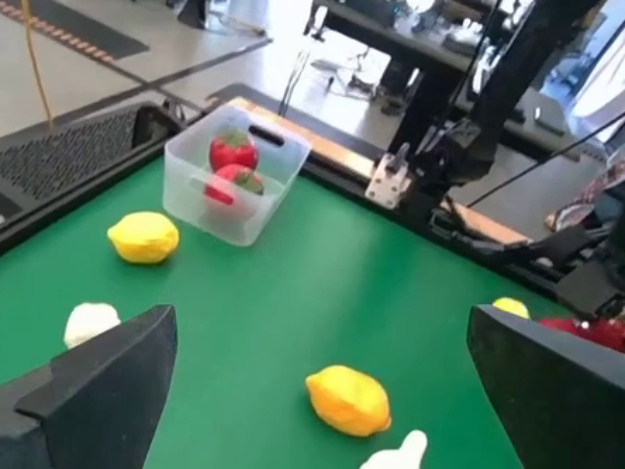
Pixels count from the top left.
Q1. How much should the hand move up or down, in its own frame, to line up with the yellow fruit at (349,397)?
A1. Go 18.8 cm down.

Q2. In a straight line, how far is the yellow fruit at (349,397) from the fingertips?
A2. My estimate: 29.4 cm.

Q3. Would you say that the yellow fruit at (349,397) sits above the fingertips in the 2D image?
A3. No.

